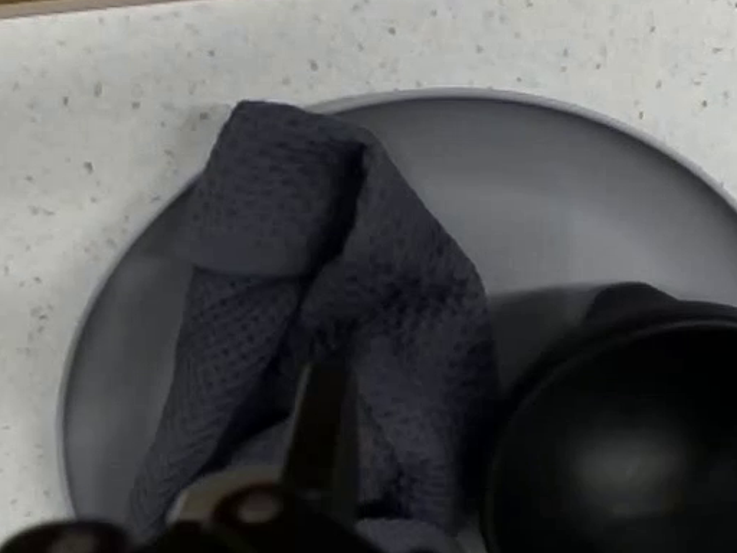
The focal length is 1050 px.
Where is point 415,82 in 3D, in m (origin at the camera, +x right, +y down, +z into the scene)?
(0.015, -0.061, 0.331)

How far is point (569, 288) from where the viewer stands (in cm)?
35.7

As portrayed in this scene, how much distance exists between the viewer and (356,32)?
325 mm

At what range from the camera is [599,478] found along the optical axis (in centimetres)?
35.7

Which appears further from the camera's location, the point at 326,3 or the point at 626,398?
the point at 626,398

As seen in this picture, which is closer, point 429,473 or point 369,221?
point 369,221

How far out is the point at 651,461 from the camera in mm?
355

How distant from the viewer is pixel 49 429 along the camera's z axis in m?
0.380

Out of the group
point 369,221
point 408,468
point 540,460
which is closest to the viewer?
point 369,221

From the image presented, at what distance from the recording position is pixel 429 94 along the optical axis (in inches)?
12.68

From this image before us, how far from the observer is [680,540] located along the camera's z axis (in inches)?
13.92

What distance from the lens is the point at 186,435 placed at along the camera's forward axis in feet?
1.088

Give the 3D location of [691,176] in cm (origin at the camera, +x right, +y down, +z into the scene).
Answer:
(10.6, -3.3, 33.8)

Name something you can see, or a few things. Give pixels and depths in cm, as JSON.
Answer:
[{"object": "cloth", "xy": [389, 329], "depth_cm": 32.6}, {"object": "plate", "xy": [576, 193], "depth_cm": 34.3}, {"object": "black bowl", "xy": [677, 481], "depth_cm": 35.6}]

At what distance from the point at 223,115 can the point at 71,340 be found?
0.094 meters

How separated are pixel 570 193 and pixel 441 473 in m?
0.101

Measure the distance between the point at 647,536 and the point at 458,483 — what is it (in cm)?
7.8

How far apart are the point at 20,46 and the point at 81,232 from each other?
61 millimetres
